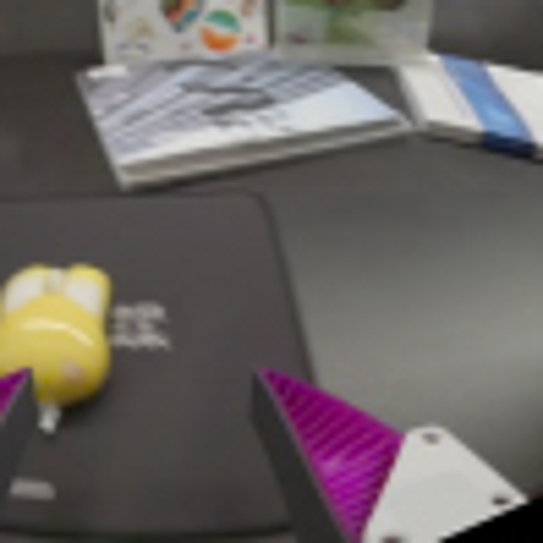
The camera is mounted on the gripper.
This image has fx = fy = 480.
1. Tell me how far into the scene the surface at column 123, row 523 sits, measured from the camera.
19.4 cm
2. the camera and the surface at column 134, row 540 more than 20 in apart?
no
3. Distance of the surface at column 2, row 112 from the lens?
42.5 cm
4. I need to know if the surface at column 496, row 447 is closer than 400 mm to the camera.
yes
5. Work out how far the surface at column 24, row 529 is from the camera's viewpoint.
17.9 cm
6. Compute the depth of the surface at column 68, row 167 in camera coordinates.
37.3 cm
